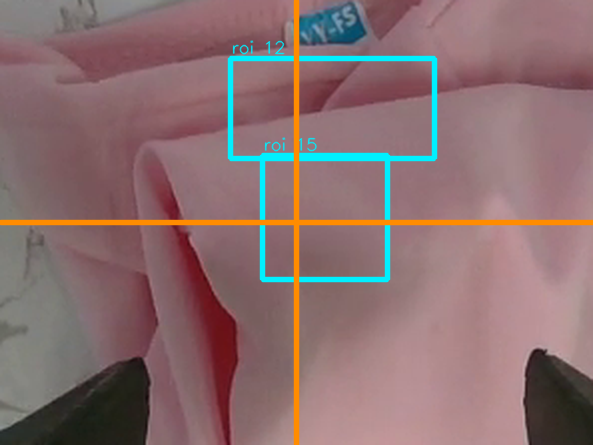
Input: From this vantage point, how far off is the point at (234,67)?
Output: 18.7 cm
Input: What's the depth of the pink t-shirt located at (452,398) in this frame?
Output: 19.0 cm
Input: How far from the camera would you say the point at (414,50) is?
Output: 20.7 cm
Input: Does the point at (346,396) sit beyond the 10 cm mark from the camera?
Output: yes
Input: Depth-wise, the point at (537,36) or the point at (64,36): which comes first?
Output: the point at (64,36)
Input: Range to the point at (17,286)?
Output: 18.8 cm
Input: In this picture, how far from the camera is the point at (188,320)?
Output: 16.5 cm
